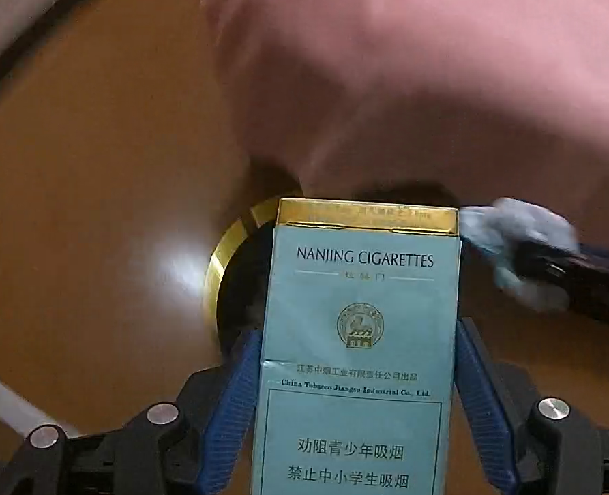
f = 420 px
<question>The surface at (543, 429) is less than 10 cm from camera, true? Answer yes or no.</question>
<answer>Yes</answer>
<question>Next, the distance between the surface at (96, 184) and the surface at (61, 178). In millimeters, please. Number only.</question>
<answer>70</answer>
